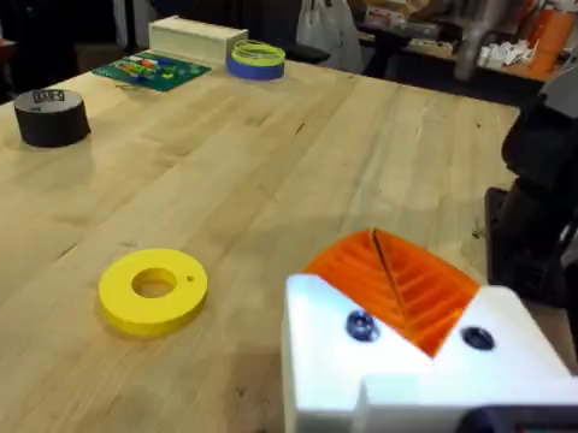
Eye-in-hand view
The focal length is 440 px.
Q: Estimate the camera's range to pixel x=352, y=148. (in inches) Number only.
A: 25.7
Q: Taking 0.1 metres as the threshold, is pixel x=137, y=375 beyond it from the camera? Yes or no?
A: Yes
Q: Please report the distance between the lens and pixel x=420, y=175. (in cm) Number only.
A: 61.1
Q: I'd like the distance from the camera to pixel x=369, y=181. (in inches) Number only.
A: 22.8
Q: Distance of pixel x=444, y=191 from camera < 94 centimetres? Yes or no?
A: Yes
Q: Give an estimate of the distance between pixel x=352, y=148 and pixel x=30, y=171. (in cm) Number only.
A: 42.8
